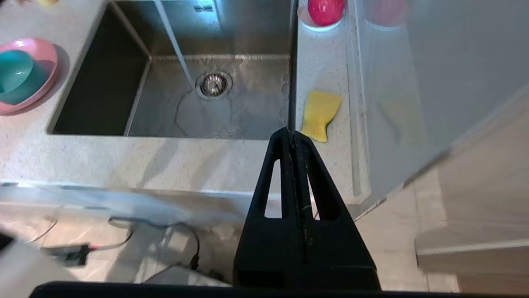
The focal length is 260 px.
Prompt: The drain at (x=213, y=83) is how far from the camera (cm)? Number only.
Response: 81.5

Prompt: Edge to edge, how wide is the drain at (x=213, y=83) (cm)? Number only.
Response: 11.5

